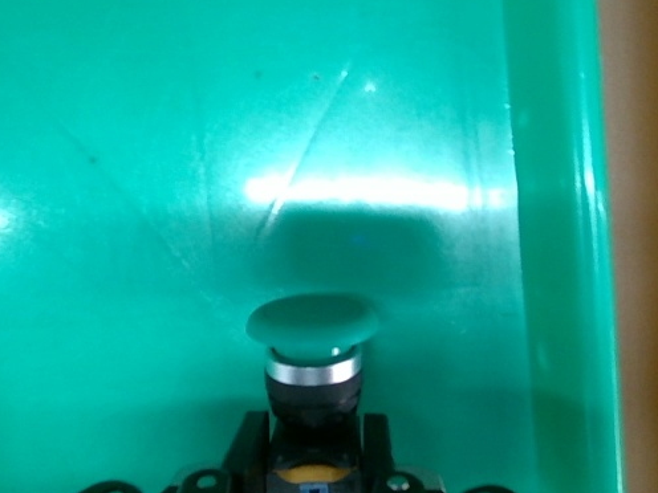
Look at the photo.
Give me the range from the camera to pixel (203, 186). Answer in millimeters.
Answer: Looks like 181 mm.
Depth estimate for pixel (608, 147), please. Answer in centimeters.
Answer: About 16.5 cm.
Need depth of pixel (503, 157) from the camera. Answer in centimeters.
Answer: I'd say 17.0 cm.
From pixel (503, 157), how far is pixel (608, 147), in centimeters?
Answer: I'd say 3.4 cm.
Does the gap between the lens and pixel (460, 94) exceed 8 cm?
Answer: Yes
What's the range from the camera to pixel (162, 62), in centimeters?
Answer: Maybe 18.0 cm.
